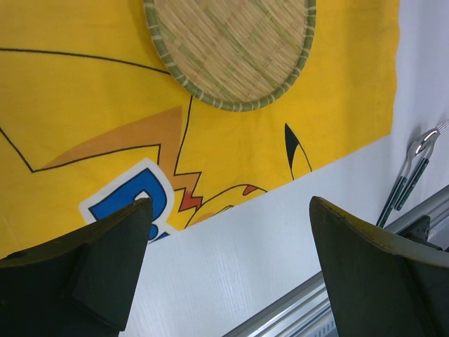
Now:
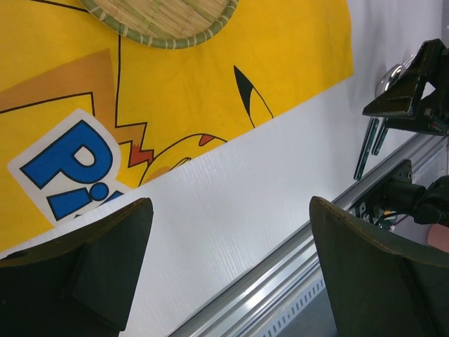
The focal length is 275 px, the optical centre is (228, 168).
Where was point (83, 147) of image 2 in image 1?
[143, 192]
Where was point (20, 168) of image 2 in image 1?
[89, 208]
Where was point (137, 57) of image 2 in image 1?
[203, 114]
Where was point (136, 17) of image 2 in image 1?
[211, 82]
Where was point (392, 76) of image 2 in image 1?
[425, 140]
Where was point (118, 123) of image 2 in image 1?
[177, 172]
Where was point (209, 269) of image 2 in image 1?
[230, 306]
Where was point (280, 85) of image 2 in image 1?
[323, 142]
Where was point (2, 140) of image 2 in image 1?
[79, 183]
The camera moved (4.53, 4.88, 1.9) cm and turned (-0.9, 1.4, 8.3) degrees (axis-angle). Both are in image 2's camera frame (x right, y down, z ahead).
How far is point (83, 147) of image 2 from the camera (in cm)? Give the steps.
Same point in image 1: (143, 192)
Lens distortion: small
Without the rotation = (143, 192) rotated by (0.9, -1.4, -8.3) degrees = (140, 200)
Disparity in x = 140 − 83 = 57 px
Pixels from centre = 140 − 228 = -88 px
Depth = (focal length × move right − pixels from centre × move ahead) / disparity = (275 × 4.53 − (-88) × 1.9) / 57 = (1245.75 − (-167.2)) / 57 = 1412.95 / 57 = 24.8 cm
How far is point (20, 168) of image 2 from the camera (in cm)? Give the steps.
Same point in image 1: (89, 208)
Lens distortion: small
Without the rotation = (89, 208) rotated by (0.9, -1.4, -8.3) degrees = (88, 224)
Disparity in x = 88 − 20 = 68 px
Pixels from centre = 88 − 228 = -140 px
Depth = (focal length × move right − pixels from centre × move ahead) / disparity = (275 × 4.53 − (-140) × 1.9) / 68 = (1245.75 − (-266)) / 68 = 1511.75 / 68 = 22.2 cm
